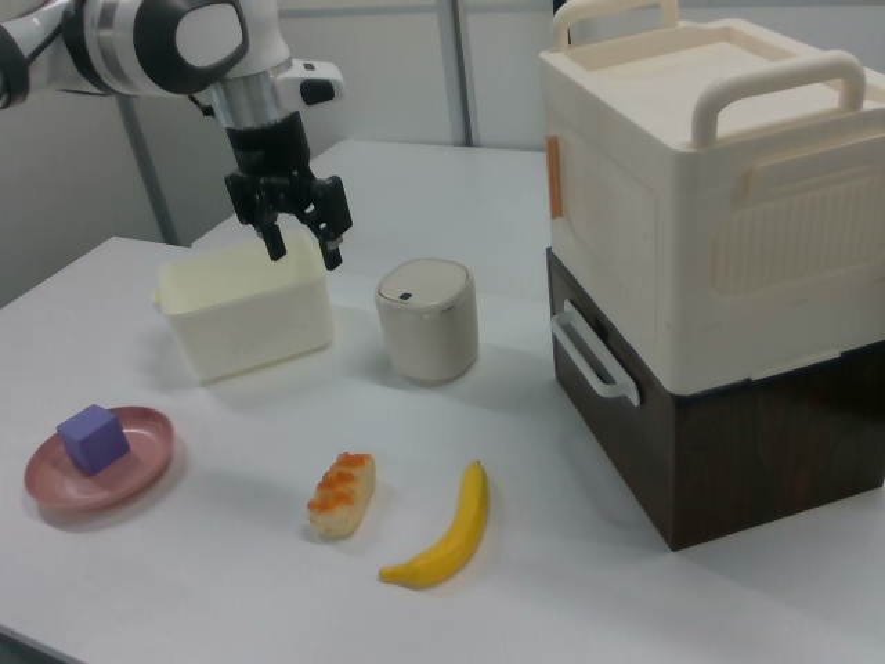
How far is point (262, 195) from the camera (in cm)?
87.5
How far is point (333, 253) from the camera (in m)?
0.889
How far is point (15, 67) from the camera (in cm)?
69.4
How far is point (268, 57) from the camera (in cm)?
77.8
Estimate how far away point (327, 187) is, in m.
0.836
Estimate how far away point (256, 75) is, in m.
0.775
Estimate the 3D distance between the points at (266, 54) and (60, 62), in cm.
17.7
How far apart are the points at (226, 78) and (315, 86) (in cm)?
8.4
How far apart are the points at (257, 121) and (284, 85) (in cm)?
4.2
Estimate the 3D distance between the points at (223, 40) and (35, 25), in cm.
15.9
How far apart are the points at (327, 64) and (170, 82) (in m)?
0.184
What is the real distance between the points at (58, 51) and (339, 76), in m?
0.247
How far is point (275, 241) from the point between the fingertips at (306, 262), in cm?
4.4
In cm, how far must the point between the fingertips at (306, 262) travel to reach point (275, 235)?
4.7
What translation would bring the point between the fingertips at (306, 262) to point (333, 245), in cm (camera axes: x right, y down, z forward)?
3.6, -1.4, -4.4
